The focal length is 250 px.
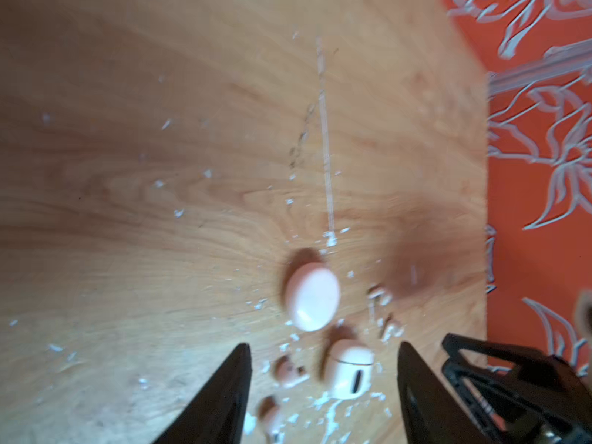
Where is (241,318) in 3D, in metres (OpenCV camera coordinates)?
(-0.036, 0.062, 0.177)

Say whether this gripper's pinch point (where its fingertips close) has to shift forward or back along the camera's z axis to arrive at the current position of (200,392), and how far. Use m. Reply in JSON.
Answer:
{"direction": "back", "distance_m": 0.022}

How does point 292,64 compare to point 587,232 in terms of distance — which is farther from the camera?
point 587,232

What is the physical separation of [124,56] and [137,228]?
0.08 meters

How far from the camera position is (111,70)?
0.13 meters

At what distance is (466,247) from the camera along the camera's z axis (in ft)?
1.56

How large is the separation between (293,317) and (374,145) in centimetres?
19.3

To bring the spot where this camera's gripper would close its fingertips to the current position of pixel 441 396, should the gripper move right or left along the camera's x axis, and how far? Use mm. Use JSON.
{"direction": "right", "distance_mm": 31}

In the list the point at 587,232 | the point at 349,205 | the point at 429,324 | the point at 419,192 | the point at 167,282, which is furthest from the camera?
the point at 587,232

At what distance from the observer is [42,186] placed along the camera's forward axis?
0.12m

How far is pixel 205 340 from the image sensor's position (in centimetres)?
16.2

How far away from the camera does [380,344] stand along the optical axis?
0.929ft

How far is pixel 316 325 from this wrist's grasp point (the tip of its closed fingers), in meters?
0.11

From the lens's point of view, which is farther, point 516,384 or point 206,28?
point 516,384

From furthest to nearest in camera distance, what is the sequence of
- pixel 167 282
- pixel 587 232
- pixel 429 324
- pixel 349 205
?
pixel 587 232, pixel 429 324, pixel 349 205, pixel 167 282

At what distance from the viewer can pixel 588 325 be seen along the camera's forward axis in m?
0.18

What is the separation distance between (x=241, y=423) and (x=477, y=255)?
1.990 ft

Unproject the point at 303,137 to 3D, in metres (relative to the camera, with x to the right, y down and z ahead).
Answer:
(0.008, -0.067, 0.208)

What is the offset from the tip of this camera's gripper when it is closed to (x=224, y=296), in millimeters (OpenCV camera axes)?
(-55, -3, 73)

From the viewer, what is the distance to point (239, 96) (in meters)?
0.17

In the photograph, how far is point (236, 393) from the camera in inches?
3.59

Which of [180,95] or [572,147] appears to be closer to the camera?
[180,95]

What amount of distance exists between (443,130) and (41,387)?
50.0 cm

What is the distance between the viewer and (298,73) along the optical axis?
0.668ft

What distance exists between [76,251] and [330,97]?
8.13 inches

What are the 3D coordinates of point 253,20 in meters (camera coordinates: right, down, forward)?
(-0.030, -0.135, 0.178)

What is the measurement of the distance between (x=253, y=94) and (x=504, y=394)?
305 mm
